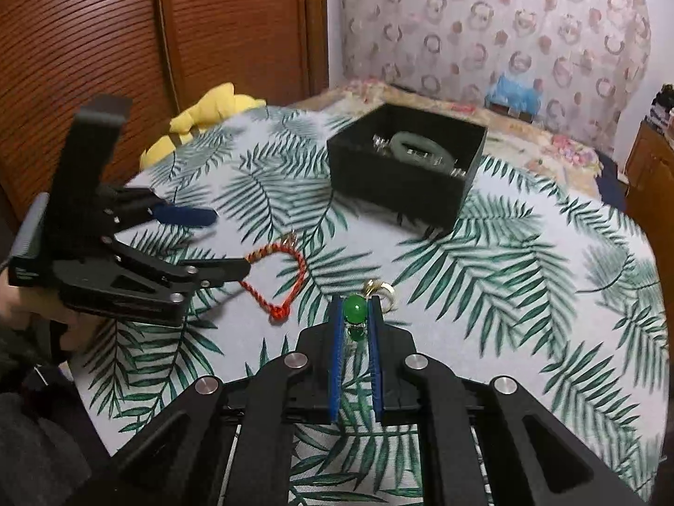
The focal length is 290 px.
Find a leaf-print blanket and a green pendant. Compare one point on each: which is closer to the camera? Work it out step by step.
Leaf-print blanket: at (542, 289), depth ≈ 19.5 cm
Green pendant: at (355, 306), depth ≈ 11.7 cm
Comparison: 11.7 < 19.5
Closer to the camera: green pendant
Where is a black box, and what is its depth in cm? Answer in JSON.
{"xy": [430, 196], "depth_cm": 22.9}
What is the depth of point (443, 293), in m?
0.200
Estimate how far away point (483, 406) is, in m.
0.065
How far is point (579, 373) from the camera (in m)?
0.140
